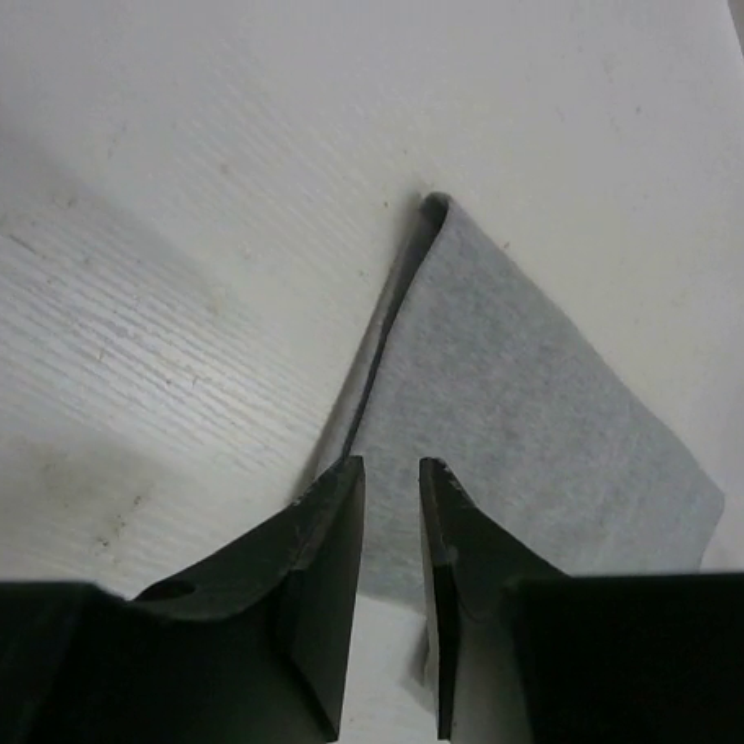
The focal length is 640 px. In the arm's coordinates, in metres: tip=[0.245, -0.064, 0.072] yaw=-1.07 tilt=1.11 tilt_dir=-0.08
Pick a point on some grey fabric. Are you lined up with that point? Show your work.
Grey fabric: pixel (473, 374)
Spot straight below the gripper: (233, 451)
Error right in the picture ≈ 0.119 m
Error up in the picture ≈ 0.023 m
Picture right, in the arm's axes = (cos(yaw), sin(yaw)) = (cos(-1.07), sin(-1.07)) = (0.480, -0.877)
Picture up, in the arm's axes = (-sin(yaw), cos(yaw)) = (0.877, 0.480)
Move = error right × picture right + error up × picture up = 0.119 × (0.480, -0.877) + 0.023 × (0.877, 0.480) = (0.077, -0.093) m
New position = tip + move = (0.245, -0.064) + (0.077, -0.093) = (0.322, -0.157) m
Distance to move = √(0.077² + (-0.093)²) = 0.121 m
Lined up (within 0.02 m)? 0.121 ≥ 0.02, so no
